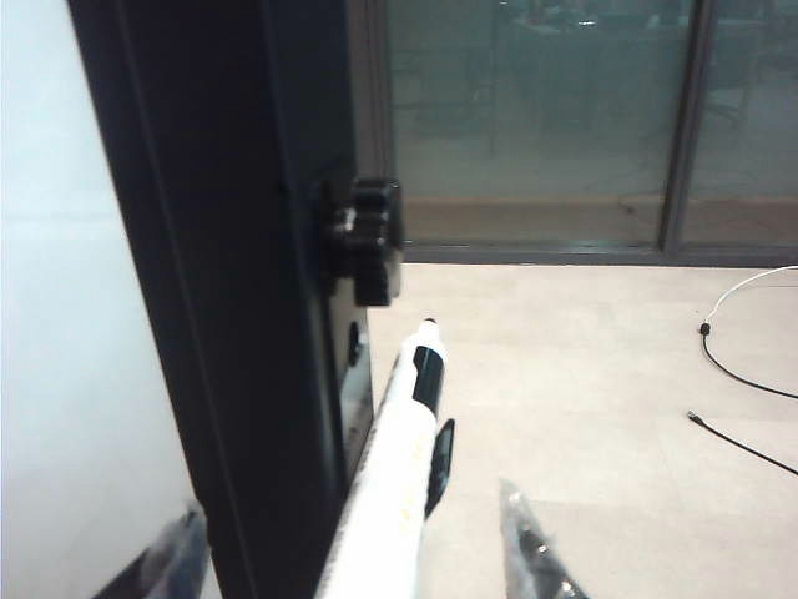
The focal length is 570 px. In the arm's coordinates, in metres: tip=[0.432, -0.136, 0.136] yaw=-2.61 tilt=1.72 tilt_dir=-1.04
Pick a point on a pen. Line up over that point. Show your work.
Pen: at (389, 501)
Spot straight below the gripper: (353, 526)
Error right in the picture ≈ 0.006 m
Error up in the picture ≈ 0.006 m
Picture right, in the arm's axes = (cos(yaw), sin(yaw)) = (cos(-2.61), sin(-2.61)) = (-0.862, -0.507)
Picture up, in the arm's axes = (-sin(yaw), cos(yaw)) = (0.507, -0.862)
Move = error right × picture right + error up × picture up = 0.006 × (-0.862, -0.507) + 0.006 × (0.507, -0.862) = (-0.002, -0.008) m
Target = tip + move = (0.432, -0.136) + (-0.002, -0.008) = (0.430, -0.144) m
Distance to move = √((-0.002)² + (-0.008)²) = 0.008 m
Already lined up (within 0.02 m)? 0.008 < 0.02, so yes
